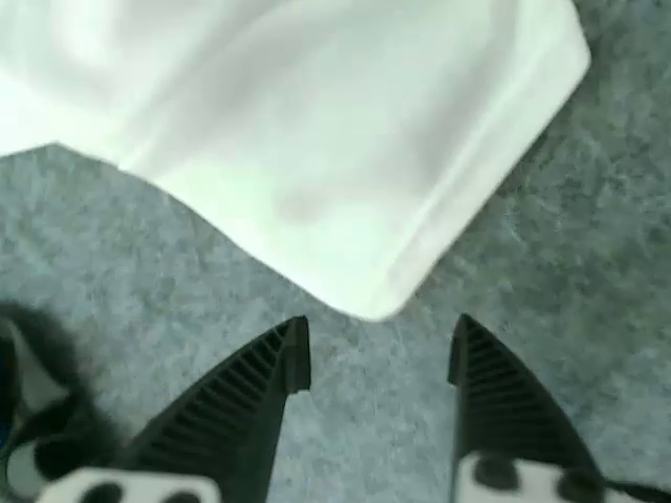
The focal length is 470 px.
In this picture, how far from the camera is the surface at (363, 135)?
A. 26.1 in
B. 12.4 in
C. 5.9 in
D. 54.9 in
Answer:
C
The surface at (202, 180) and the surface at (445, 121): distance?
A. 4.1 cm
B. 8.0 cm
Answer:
B
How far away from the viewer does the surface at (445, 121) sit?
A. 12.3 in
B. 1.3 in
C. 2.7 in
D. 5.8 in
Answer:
D
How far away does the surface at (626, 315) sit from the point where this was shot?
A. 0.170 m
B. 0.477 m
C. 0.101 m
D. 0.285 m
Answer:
A
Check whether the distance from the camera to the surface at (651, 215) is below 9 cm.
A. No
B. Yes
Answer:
A
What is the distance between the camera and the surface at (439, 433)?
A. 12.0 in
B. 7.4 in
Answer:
B
